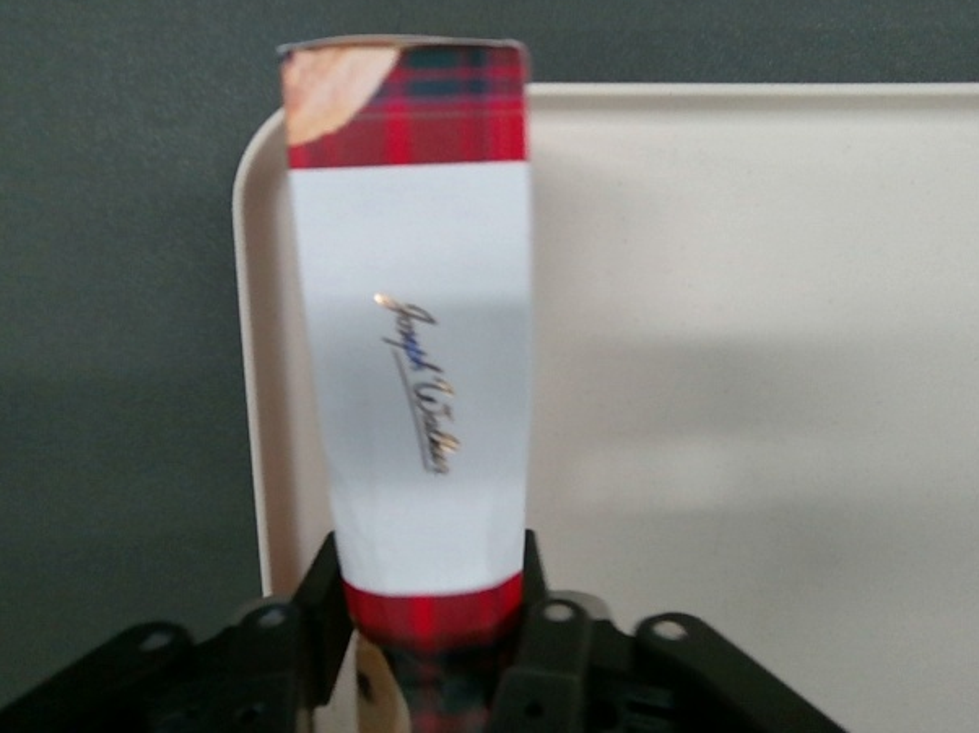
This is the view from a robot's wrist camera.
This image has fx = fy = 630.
required lateral move for the tray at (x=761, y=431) = right
forward gap from the gripper tips along the gripper's axis to the tray (centimetres) = 4.9
EE-frame vertical error the tray (centimetres) = 1.8 up
